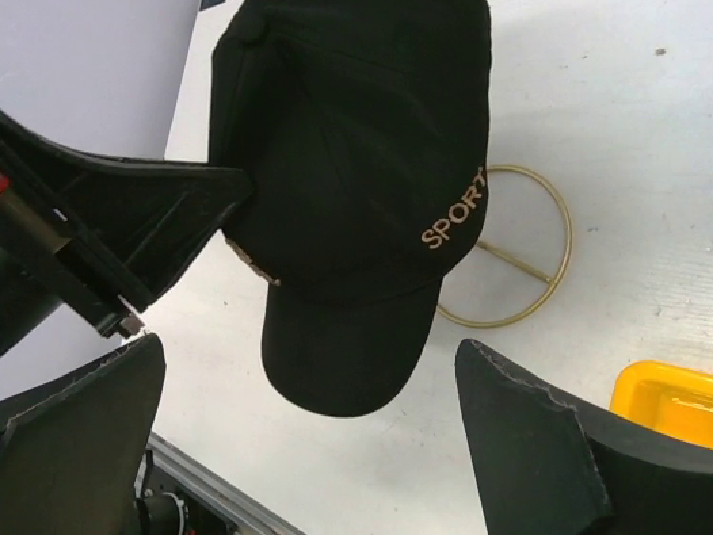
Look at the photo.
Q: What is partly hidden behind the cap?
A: a gold-coloured metal ring
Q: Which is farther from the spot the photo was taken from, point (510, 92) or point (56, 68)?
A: point (56, 68)
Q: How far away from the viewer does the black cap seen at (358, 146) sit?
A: 25.4 cm
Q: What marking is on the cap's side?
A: the word SPORT
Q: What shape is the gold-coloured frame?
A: a round ring with a crossbar
